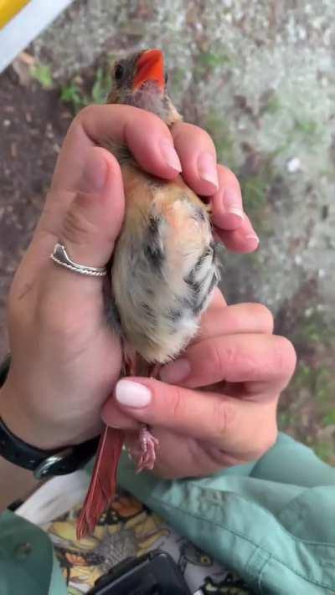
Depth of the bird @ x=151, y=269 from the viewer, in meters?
0.388 meters

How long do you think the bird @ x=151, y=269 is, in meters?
0.182 meters

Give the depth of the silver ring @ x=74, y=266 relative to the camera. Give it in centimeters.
39.7 centimeters

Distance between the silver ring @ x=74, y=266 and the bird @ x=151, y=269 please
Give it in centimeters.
3.0 centimeters

